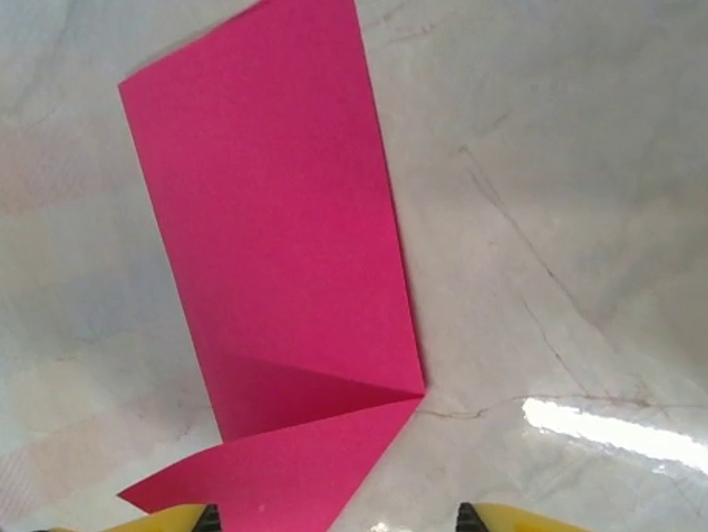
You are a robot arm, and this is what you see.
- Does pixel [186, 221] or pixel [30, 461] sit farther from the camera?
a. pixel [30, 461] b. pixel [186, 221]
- a.
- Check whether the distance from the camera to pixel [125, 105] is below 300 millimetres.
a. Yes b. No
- a.
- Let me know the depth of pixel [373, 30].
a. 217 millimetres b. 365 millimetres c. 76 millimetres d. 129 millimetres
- d.
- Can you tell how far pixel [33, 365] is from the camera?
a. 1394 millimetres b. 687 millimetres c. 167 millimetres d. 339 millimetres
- d.
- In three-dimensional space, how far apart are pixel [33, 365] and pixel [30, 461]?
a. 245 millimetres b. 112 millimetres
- b.
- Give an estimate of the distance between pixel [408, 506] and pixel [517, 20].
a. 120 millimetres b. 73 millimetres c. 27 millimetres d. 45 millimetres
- a.
